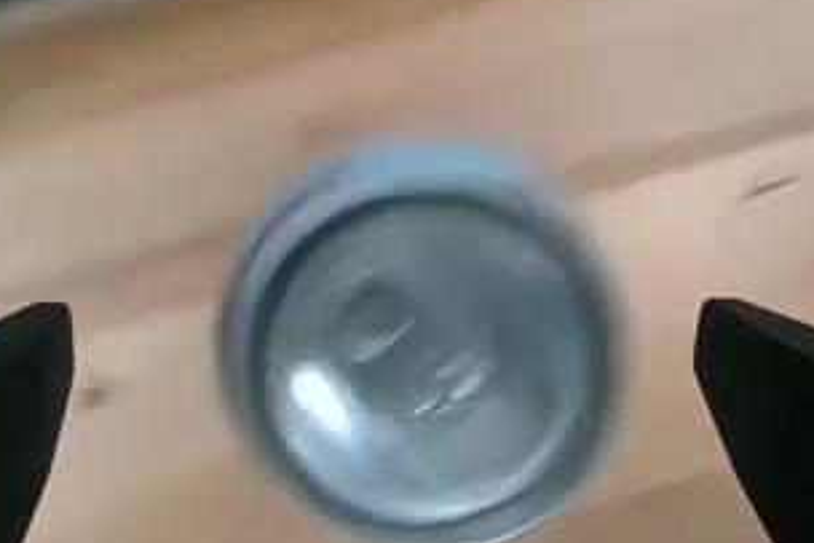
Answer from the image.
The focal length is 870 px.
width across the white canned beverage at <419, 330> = 2.3 in
